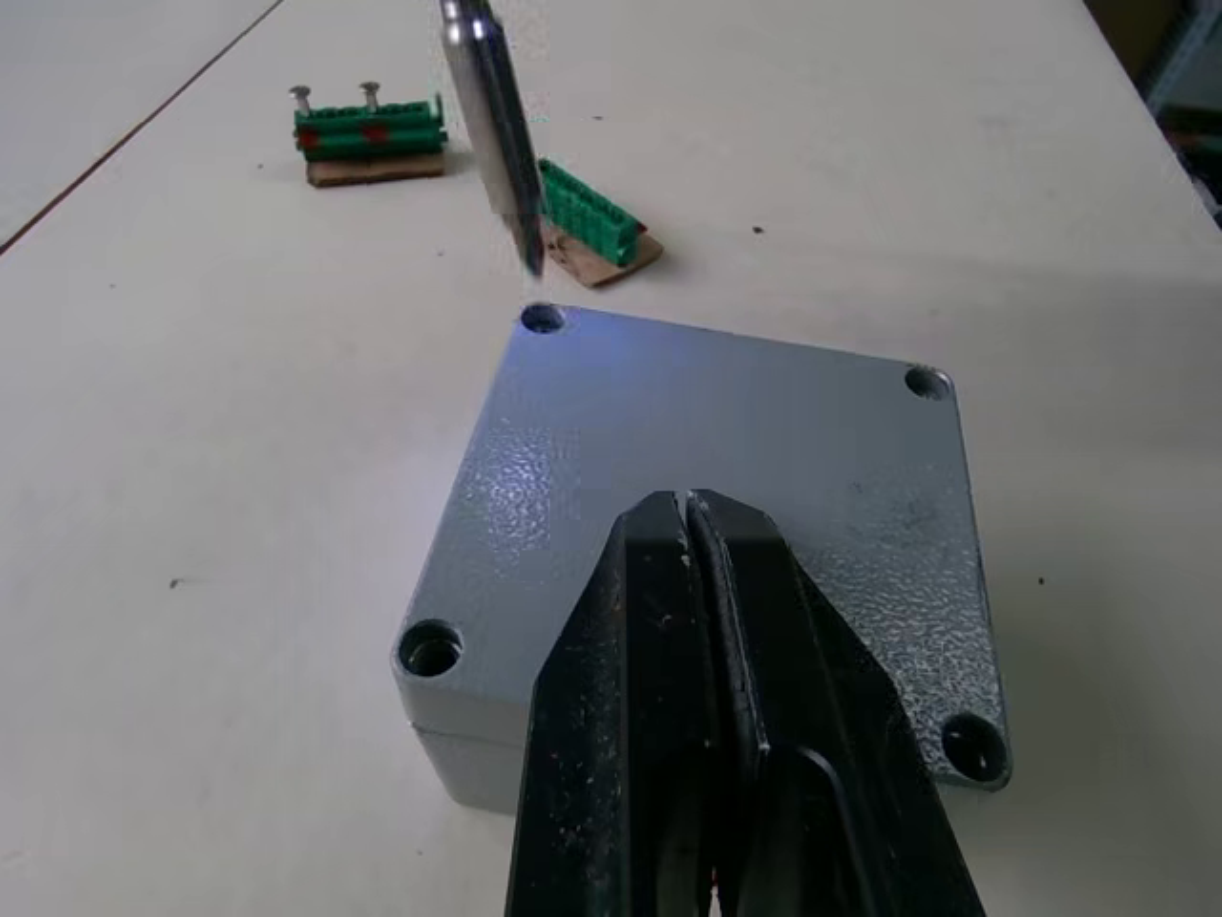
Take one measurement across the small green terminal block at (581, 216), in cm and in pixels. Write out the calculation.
True size ≈ 1.4 cm
Edge pixels: (570, 234), (597, 195)
Size in pixels = √((597 − 570)² + (234 − 195)²) = 47 px
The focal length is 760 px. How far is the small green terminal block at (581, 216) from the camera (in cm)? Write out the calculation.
Distance from the camera = focal length × true size ÷ size in pixels = 760 × 1.4 ÷ 47 = 22.6 cm
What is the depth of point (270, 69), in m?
0.297
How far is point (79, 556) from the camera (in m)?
0.160
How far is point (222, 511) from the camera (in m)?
0.169
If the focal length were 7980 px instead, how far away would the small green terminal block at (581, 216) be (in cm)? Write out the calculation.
Distance from the camera = focal length × true size ÷ size in pixels = 7980 × 1.4 ÷ 47 = 237.7 cm
